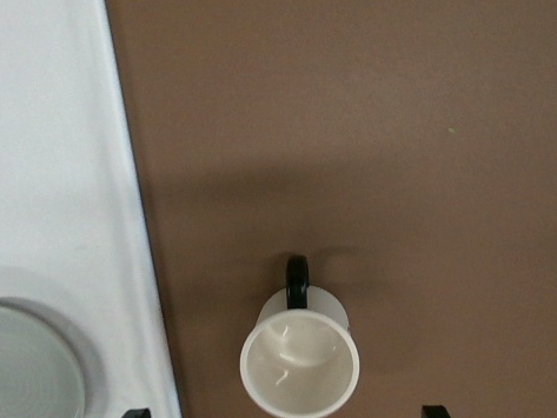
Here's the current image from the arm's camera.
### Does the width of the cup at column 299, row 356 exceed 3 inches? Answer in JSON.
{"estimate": true}

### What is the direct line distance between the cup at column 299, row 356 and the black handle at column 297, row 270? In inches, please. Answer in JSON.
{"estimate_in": 3.9}

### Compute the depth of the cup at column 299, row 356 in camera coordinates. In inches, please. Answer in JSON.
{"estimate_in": 17.8}

